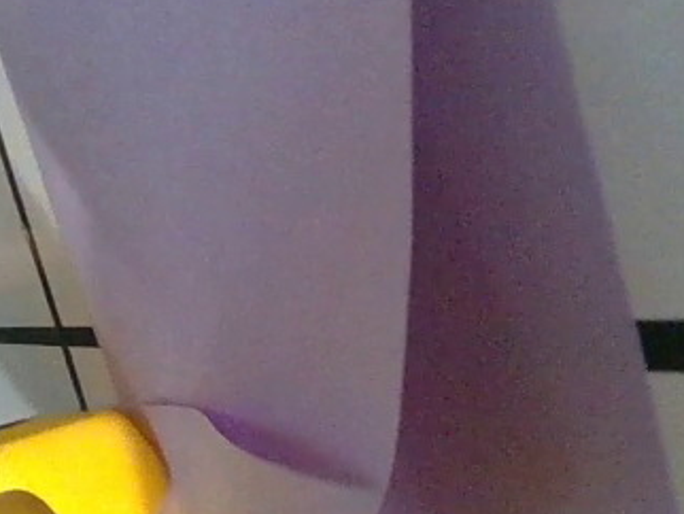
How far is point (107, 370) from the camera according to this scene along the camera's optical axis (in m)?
0.142

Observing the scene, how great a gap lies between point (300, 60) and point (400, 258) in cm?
2.1

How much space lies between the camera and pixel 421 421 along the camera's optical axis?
84 millimetres

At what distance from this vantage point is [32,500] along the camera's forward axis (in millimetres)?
93

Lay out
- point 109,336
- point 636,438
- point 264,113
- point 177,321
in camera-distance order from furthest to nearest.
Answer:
point 109,336 > point 177,321 > point 264,113 > point 636,438

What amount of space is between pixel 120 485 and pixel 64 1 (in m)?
0.073

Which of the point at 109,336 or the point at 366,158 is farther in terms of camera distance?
the point at 109,336

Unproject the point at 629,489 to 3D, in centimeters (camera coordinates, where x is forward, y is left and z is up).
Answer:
(6.8, -2.3, -1.8)

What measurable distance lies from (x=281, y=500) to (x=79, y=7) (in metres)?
0.070

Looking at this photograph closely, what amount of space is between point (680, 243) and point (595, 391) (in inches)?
0.58

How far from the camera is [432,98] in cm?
7.2

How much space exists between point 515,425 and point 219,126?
1.77 inches

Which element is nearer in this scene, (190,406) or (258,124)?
(258,124)

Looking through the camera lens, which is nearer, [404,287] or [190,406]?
[404,287]

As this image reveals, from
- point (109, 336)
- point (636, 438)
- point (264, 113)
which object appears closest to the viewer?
point (636, 438)

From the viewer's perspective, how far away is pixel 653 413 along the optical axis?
65 millimetres

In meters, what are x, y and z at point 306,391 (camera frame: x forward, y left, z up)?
(0.091, 0.004, -0.015)

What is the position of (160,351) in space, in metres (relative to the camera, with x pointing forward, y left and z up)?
(0.120, 0.026, -0.014)

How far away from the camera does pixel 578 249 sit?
66 millimetres

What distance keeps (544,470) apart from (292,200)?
3.5 cm

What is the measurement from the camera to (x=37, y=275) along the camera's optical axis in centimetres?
15.5

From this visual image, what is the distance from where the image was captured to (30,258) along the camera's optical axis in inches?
6.13

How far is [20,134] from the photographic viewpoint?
0.142 m
